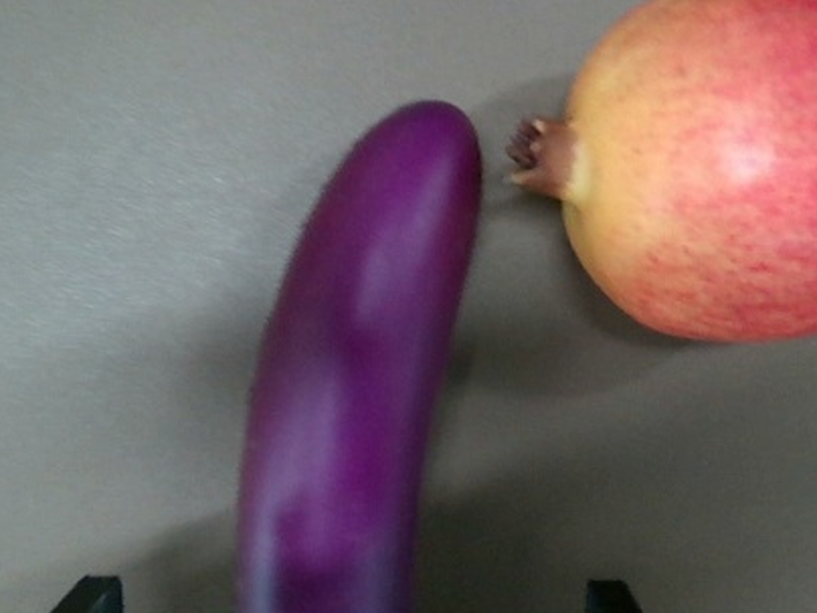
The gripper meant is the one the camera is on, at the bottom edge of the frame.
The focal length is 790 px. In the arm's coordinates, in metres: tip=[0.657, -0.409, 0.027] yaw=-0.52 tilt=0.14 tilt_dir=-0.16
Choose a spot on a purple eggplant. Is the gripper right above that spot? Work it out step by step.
Purple eggplant: at (352, 361)
Going straight down, the gripper lands at: (357, 594)
Error right in the picture: about 0.000 m
Error up in the picture: about 0.050 m
Picture right, in the arm's axes = (cos(yaw), sin(yaw)) = (cos(-0.52), sin(-0.52)) = (0.868, -0.497)
Picture up, in the arm's axes = (-sin(yaw), cos(yaw)) = (0.497, 0.868)
Move = error right * picture right + error up * picture up = 0.000 * (0.868, -0.497) + 0.050 * (0.497, 0.868) = (0.025, 0.043) m
New position = tip + move = (0.657, -0.409) + (0.025, 0.043) = (0.682, -0.366) m
Length of the move = sqrt(0.025^2 + 0.043^2) = 0.050 m
Lined up (within 0.02 m)? 0.050 >= 0.02, so no
